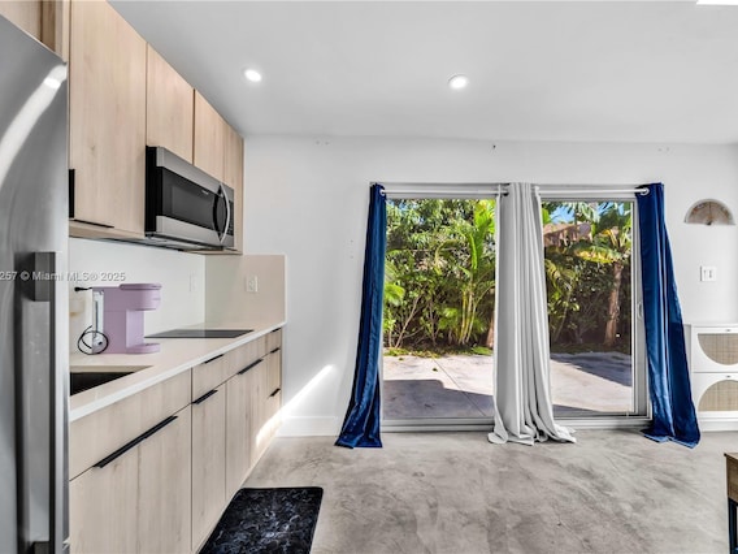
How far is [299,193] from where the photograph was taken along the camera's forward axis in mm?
3106

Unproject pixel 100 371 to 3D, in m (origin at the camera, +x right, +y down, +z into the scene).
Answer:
(-0.97, 0.34, 1.42)

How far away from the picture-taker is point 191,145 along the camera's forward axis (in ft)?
6.89

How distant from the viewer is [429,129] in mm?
2936

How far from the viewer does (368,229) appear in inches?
119

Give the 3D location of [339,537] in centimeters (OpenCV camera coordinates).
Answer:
(-14, 125, 186)

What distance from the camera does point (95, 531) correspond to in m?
1.06

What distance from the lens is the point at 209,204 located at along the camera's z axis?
223 centimetres

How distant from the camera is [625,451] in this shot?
272 centimetres

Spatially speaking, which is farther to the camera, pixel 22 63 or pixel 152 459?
pixel 152 459

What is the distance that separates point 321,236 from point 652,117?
2542 millimetres

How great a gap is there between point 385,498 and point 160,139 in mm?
2185

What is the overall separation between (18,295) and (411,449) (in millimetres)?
2598

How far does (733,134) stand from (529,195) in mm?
1635

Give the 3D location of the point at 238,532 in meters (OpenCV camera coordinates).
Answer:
(-0.63, 1.23, 1.88)

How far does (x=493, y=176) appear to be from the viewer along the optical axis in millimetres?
3129

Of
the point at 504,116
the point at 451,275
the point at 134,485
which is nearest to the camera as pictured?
the point at 134,485

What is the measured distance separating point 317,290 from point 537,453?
78.5 inches

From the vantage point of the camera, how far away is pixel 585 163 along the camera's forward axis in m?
3.15

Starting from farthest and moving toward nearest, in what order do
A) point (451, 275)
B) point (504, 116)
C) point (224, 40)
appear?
point (451, 275)
point (504, 116)
point (224, 40)

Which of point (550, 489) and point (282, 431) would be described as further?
point (282, 431)

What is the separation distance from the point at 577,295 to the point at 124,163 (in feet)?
10.7

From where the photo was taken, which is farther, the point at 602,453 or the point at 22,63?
the point at 602,453
